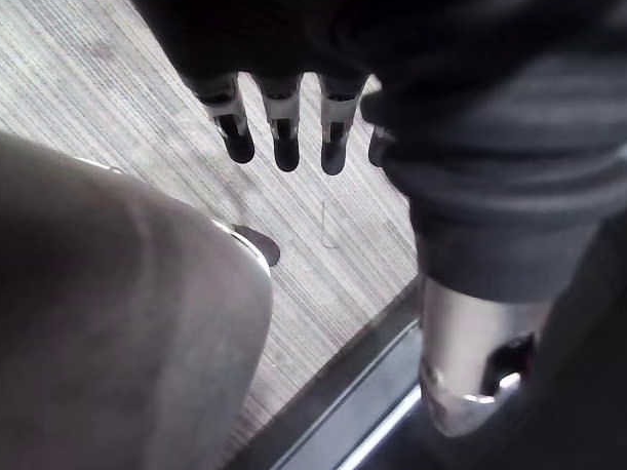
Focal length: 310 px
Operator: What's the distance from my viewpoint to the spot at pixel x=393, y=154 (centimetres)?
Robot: 7.4 centimetres
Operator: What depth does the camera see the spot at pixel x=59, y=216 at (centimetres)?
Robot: 10.4 centimetres
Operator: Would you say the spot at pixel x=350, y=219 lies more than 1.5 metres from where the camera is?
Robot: No
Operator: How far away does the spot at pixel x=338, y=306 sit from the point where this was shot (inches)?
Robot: 26.4 inches
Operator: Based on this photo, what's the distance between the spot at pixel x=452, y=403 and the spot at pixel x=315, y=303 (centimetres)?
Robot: 57.0 centimetres
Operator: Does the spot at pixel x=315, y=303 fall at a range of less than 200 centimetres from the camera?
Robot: Yes
